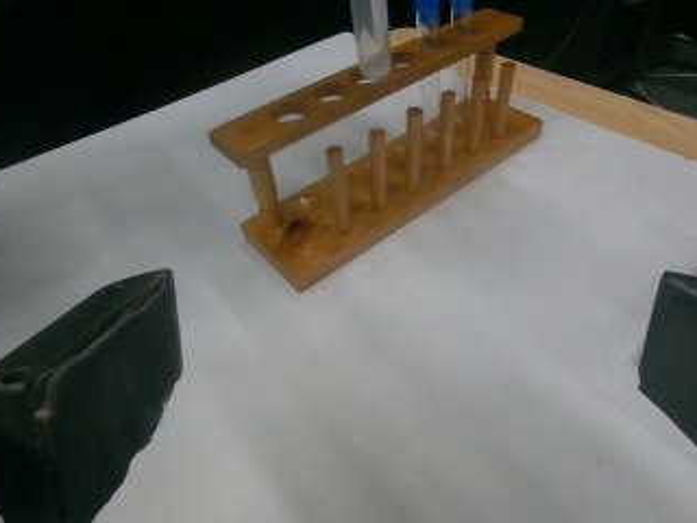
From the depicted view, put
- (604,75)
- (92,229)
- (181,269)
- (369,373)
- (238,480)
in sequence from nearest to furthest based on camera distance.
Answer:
(238,480) < (369,373) < (181,269) < (92,229) < (604,75)

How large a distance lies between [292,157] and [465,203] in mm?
149

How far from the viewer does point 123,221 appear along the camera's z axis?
1.164 feet

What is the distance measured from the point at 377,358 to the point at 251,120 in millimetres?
149

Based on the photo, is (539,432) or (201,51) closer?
(539,432)

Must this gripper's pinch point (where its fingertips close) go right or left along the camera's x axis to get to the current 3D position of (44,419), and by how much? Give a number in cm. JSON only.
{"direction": "left", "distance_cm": 4.8}

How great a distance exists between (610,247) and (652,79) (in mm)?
1741

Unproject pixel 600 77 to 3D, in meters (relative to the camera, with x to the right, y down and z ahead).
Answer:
(0.808, -0.591, 1.489)

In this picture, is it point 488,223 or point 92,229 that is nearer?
point 488,223

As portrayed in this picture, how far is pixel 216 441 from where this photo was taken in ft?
0.748

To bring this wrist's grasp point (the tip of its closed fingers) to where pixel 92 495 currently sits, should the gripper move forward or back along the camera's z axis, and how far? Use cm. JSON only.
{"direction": "back", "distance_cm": 4.7}

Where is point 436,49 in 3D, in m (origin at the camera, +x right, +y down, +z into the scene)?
(0.059, -0.142, 0.313)

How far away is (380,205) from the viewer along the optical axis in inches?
12.08

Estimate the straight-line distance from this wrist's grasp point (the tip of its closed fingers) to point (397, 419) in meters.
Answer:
0.134

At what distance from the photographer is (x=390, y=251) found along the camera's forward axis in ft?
1.002

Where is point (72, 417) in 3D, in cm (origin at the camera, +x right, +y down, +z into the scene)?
(-3.5, 2.0, 6.1)

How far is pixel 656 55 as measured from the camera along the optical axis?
1592mm

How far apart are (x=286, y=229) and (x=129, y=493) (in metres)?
0.166

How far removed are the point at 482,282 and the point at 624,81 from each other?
5.408ft

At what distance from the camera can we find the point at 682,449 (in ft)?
0.662

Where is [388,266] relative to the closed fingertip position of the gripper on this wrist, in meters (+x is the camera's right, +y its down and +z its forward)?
(0.014, -0.003, 0.184)

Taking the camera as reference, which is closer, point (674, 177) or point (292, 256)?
point (292, 256)

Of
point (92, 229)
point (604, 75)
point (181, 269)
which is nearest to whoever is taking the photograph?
point (181, 269)

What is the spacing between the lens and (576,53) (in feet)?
4.630

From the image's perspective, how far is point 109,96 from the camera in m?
0.603

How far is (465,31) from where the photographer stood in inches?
12.86

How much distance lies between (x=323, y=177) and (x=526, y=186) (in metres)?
0.146
